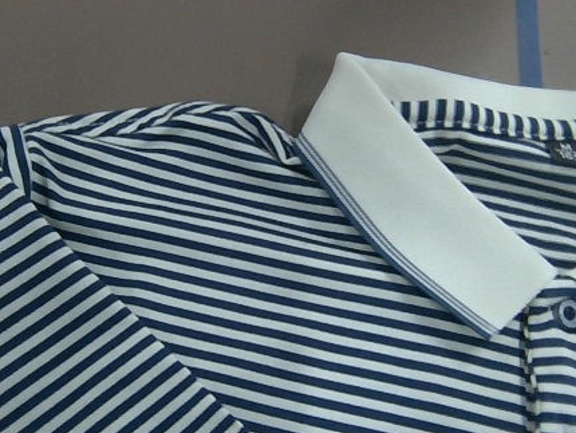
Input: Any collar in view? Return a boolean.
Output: True
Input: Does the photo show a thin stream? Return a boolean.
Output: False
